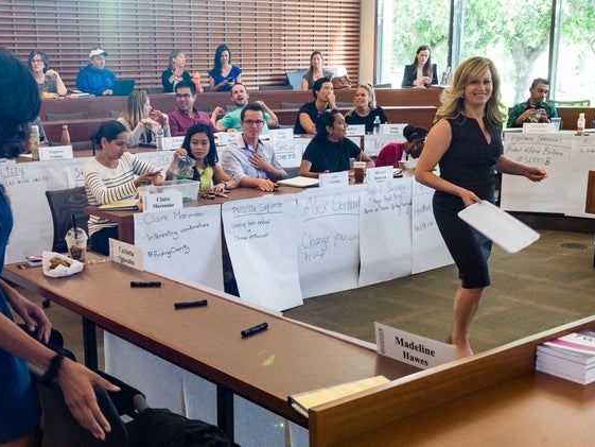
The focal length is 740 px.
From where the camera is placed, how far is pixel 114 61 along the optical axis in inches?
407

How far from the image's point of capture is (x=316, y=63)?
31.8 feet

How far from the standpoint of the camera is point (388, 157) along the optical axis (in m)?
5.58

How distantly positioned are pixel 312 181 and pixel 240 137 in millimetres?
643

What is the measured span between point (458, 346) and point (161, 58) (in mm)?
8445

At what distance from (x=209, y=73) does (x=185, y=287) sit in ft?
24.5

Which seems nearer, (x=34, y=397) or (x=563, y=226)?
(x=34, y=397)

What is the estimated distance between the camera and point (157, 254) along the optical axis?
12.7ft

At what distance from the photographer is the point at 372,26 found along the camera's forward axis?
12690 mm

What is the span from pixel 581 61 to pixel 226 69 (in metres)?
4.63

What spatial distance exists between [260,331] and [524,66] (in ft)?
30.6

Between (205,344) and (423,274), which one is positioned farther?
(423,274)

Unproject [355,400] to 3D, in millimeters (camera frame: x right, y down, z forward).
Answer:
(104, 318, 1338)

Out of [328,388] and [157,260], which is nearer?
[328,388]

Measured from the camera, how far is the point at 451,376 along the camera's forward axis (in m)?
1.51

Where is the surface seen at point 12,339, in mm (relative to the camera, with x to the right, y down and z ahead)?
(-536, 217, 1375)

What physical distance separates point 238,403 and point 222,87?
23.8 ft

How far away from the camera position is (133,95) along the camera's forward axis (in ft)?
19.6

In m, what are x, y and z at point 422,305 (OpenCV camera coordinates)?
(0.77, 0.50, 4.63)

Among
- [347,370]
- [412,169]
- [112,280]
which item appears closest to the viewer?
[347,370]

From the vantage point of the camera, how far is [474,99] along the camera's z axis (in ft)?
10.7

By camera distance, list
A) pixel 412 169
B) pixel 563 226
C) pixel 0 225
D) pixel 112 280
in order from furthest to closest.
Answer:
pixel 563 226
pixel 412 169
pixel 112 280
pixel 0 225

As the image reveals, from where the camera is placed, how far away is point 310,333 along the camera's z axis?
215 centimetres
